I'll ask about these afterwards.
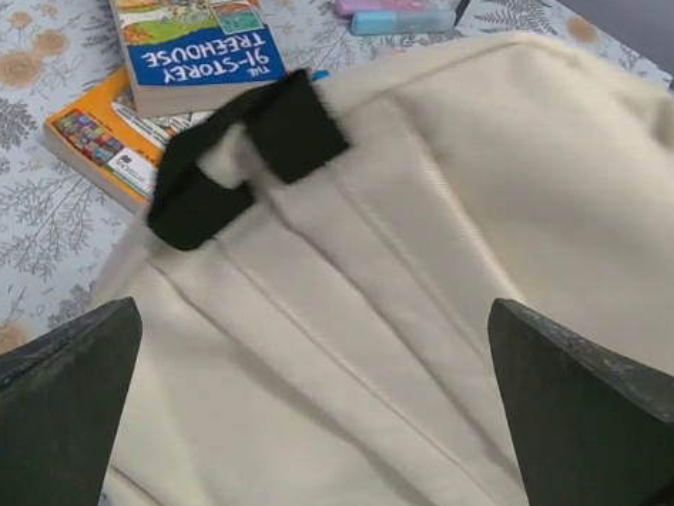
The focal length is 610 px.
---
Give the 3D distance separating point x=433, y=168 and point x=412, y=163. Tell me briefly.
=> Somewhere around 0.008 metres.
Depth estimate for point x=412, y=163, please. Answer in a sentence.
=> Point x=412, y=163 sits about 0.196 metres away.
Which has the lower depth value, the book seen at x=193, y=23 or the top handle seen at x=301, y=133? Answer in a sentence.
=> The top handle is closest.
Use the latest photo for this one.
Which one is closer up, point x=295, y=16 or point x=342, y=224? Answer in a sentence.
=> It looks like point x=342, y=224 is nearer.
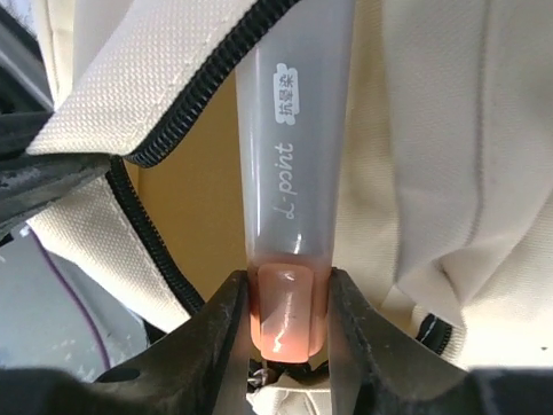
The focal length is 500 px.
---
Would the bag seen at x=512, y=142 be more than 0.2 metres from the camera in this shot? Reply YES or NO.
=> NO
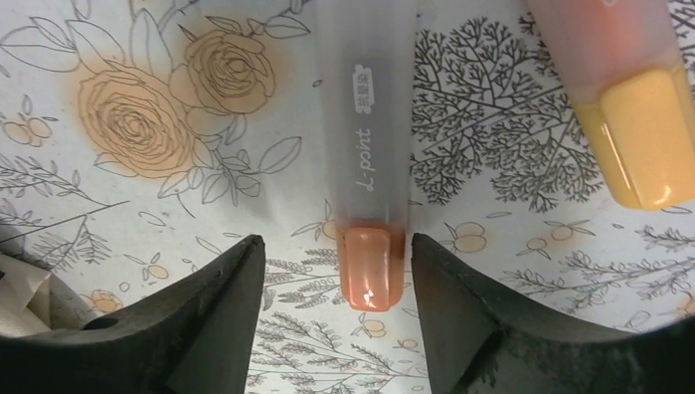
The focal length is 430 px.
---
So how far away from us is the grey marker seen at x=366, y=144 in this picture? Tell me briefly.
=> About 0.119 metres.
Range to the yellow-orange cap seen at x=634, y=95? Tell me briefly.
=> Around 0.096 metres.
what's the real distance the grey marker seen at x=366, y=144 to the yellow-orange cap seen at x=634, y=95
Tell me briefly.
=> roughly 0.064 metres
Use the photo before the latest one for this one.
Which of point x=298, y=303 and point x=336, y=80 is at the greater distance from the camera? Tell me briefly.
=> point x=298, y=303
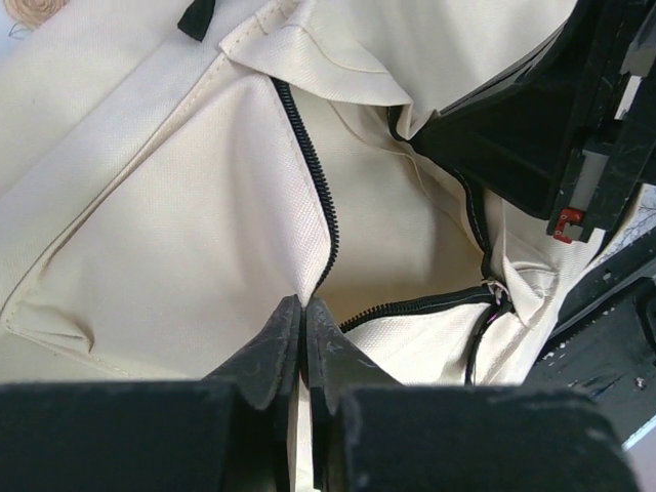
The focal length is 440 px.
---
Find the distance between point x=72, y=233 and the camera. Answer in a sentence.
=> That's 0.193 metres.
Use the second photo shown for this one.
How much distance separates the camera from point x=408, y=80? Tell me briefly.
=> Close to 0.096 metres.
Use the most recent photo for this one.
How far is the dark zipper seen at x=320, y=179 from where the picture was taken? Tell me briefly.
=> Approximately 0.152 metres.
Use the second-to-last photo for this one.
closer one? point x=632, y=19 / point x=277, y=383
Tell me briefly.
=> Point x=632, y=19, it seems.
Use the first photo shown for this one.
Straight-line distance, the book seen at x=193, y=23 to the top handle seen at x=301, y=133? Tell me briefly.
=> About 0.400 metres apart.
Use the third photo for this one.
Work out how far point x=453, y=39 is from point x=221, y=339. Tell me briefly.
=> About 0.092 metres.
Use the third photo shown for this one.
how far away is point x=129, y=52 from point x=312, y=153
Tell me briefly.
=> Around 0.062 metres, point to point.
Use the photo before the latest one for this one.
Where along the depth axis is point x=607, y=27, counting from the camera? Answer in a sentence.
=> It's roughly 0.090 metres from the lens.
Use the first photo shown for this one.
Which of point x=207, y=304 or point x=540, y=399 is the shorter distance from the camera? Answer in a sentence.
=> Point x=540, y=399 is the nearer one.
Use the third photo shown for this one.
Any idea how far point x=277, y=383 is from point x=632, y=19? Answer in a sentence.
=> I get 0.232 metres.
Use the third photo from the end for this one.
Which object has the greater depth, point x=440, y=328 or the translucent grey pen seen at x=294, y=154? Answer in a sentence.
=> Point x=440, y=328 is further away.
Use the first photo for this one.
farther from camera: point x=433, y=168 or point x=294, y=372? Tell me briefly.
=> Farther: point x=294, y=372
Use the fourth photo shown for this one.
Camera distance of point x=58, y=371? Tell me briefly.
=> Looks like 0.212 metres.
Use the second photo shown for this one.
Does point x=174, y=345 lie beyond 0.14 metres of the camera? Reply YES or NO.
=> NO
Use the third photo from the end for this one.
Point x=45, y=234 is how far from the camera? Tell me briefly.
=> About 0.136 metres from the camera.
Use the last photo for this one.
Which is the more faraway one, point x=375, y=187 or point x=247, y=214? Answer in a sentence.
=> It's point x=375, y=187.
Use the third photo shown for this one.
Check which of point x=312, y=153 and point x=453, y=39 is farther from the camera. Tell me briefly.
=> Probably point x=312, y=153.
